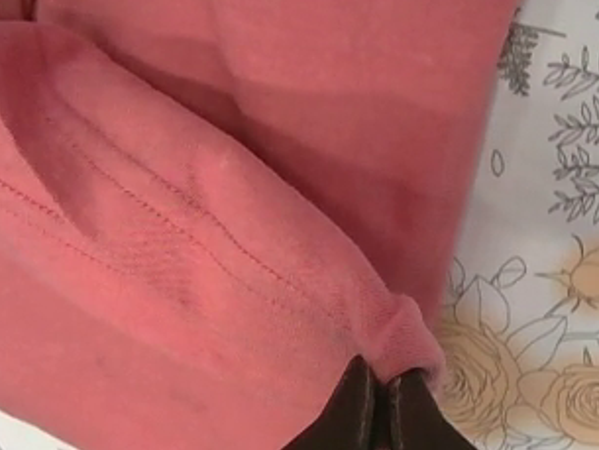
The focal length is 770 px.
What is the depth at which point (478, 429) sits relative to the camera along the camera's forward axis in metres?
0.219

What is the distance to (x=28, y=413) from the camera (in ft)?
0.888

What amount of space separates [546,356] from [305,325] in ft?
0.270

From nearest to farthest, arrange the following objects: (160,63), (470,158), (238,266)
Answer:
(238,266) → (470,158) → (160,63)

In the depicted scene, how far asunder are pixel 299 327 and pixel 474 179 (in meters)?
0.066

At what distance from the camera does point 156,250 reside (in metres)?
0.170

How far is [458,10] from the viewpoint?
175mm

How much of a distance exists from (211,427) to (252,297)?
0.274ft

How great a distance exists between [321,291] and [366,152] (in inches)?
2.25

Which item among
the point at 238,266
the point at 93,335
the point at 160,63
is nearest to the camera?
the point at 238,266

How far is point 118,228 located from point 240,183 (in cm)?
2.9

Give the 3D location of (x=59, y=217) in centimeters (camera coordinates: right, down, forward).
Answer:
(-5.3, -0.1, 18.0)

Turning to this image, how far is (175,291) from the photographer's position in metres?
0.170

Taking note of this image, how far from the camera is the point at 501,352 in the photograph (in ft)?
0.677

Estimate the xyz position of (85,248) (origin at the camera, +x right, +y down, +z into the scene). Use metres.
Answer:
(-0.048, 0.006, 0.180)

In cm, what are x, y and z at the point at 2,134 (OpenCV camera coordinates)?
(-6.6, -2.0, 18.3)

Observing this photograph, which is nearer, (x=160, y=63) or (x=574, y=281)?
(x=574, y=281)

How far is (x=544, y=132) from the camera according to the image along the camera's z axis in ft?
0.588

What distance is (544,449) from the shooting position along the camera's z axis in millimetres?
212

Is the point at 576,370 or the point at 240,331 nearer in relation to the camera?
the point at 240,331

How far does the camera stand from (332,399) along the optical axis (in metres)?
0.117

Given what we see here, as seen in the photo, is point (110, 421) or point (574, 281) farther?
point (110, 421)

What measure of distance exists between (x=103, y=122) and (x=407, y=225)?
0.076 meters
